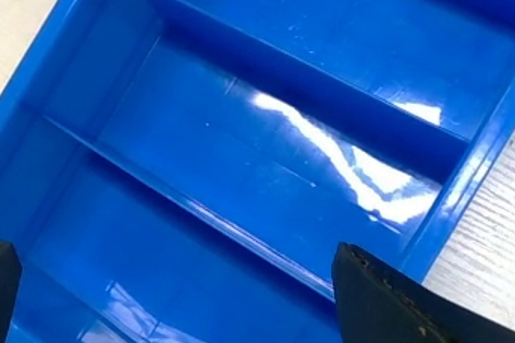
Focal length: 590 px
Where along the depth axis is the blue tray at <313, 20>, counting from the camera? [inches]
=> 12.5in
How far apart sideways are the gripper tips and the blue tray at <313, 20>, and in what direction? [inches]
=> right 2.6in
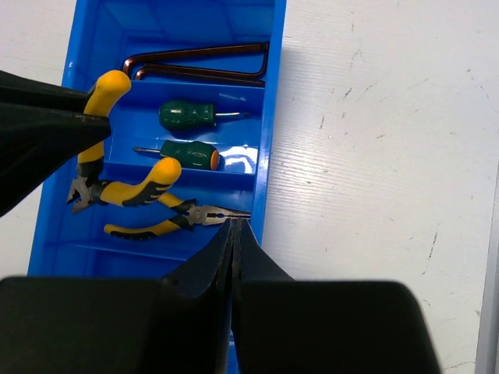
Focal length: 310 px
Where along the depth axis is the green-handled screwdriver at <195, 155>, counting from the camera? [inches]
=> 12.2in
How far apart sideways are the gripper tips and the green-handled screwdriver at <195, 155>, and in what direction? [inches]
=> left 2.0in
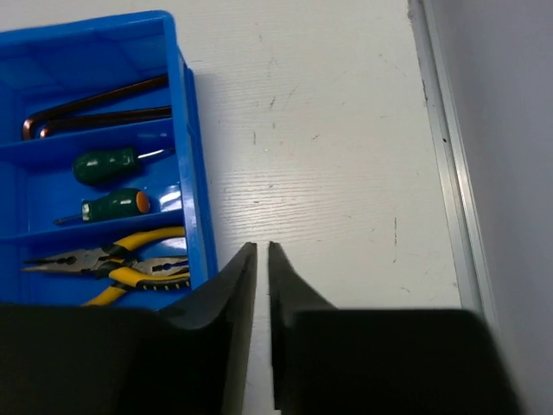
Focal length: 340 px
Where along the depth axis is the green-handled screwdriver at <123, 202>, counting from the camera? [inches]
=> 12.1in
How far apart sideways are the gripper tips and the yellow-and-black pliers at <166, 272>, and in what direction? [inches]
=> left 3.8in
